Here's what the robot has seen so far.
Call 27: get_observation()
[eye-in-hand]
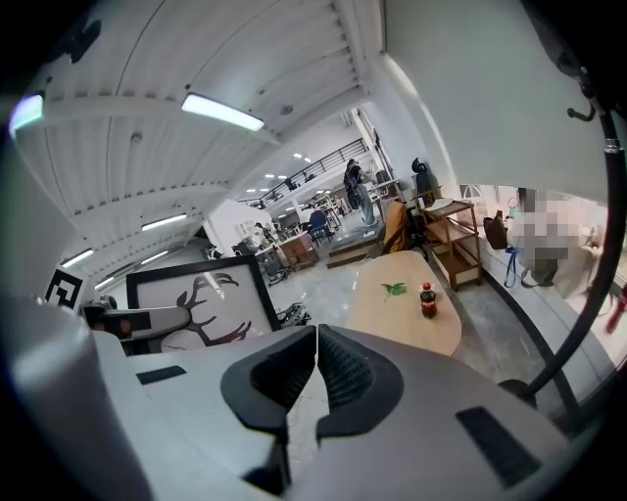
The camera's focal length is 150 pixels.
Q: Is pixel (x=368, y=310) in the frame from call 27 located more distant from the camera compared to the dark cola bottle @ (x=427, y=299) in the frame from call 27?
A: Yes
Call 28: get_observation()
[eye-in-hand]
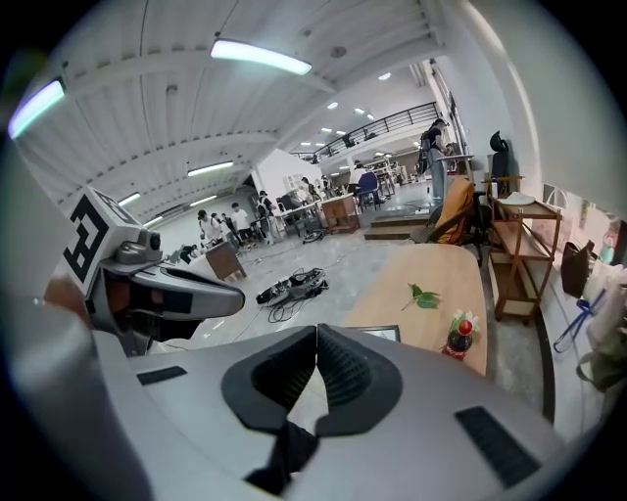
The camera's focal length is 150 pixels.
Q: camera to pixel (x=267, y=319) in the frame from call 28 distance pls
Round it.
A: Roughly 1.4 metres
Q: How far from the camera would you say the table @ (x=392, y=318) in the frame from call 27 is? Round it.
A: Roughly 0.6 metres
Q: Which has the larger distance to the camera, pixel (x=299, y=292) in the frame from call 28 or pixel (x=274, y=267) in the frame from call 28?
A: Pixel (x=274, y=267) in the frame from call 28
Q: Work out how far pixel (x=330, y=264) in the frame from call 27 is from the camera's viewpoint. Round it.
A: Roughly 2.8 metres
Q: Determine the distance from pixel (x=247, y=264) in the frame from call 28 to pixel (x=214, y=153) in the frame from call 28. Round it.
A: Roughly 3.0 metres
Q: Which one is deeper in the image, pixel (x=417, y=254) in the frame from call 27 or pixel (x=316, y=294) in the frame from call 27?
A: Pixel (x=316, y=294) in the frame from call 27
